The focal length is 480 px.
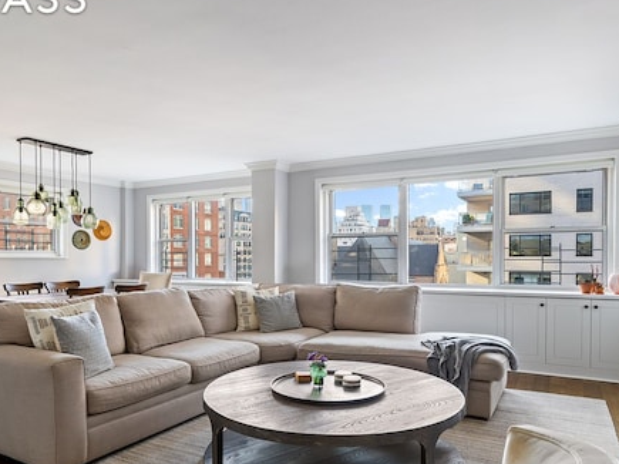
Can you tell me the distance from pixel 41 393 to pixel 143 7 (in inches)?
80.8

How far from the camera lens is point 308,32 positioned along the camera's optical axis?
106 inches

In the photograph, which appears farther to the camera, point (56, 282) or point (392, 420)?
point (56, 282)

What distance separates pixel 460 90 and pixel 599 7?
3.95 feet

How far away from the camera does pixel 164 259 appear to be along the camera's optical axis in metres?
7.83

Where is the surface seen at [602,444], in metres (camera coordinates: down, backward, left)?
(1.33, -2.99, -1.82)

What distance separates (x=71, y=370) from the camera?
2493mm

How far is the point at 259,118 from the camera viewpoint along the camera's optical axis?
434cm

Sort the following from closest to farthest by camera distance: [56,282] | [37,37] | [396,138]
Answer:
[37,37]
[396,138]
[56,282]

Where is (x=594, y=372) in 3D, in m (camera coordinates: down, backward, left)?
(1.33, -4.58, -2.68)

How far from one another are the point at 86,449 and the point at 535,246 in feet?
15.4

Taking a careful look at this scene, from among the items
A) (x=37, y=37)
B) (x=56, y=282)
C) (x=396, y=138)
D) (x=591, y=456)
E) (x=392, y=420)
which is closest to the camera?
(x=591, y=456)

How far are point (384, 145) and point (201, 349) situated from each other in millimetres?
3126

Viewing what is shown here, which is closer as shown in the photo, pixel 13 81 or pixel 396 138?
pixel 13 81

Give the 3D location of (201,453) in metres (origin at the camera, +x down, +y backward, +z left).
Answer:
(1.32, -2.76, 0.65)

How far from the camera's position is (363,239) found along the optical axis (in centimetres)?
621

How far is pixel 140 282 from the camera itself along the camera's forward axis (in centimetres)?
683

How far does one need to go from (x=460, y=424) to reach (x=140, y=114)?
11.6 ft

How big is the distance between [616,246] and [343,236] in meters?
2.96

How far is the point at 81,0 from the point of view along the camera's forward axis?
7.57 ft

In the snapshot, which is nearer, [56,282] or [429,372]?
[429,372]

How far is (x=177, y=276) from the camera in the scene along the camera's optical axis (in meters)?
7.66

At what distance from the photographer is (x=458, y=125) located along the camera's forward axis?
4.66 m
